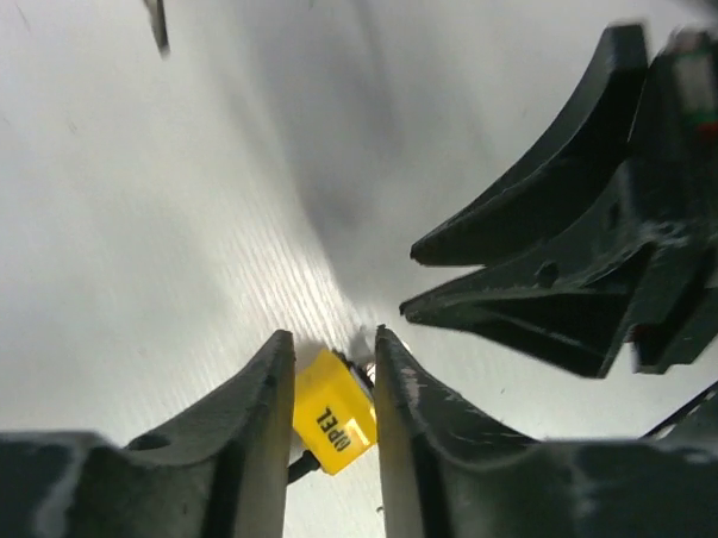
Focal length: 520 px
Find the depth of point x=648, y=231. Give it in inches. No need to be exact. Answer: about 5 inches
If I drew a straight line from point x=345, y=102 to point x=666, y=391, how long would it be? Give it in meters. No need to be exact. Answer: about 0.28 meters
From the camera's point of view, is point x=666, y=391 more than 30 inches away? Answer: no
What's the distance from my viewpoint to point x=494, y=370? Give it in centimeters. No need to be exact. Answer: about 29 centimeters
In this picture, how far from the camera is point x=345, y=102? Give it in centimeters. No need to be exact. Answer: about 25 centimeters
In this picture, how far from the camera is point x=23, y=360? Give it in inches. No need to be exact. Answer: about 8 inches
